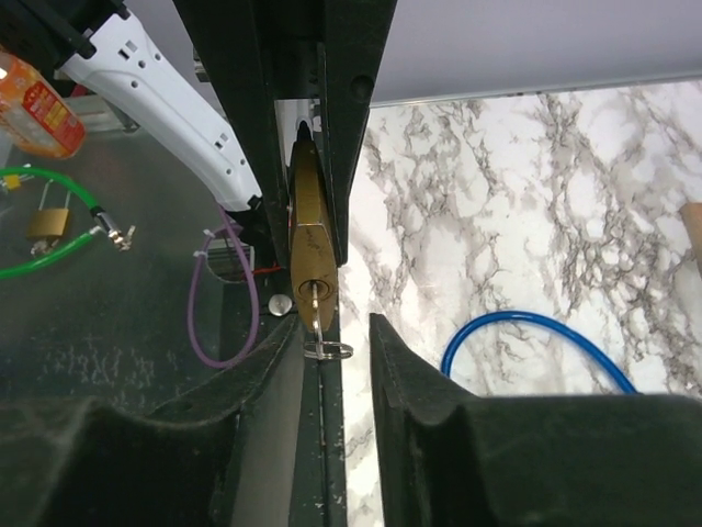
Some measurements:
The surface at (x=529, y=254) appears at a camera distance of 57cm.
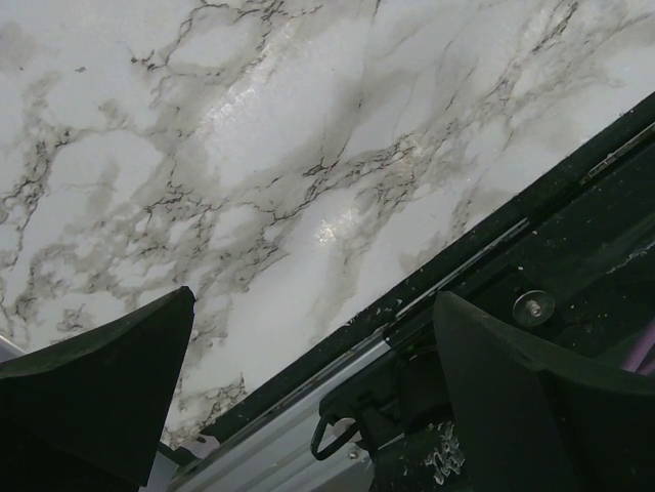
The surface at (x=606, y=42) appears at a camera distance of 22cm.
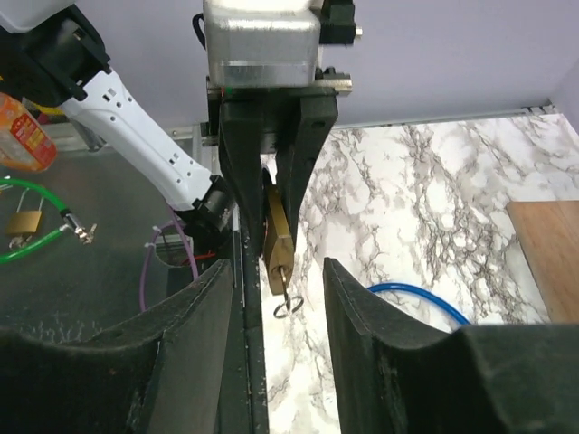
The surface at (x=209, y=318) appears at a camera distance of 10cm.
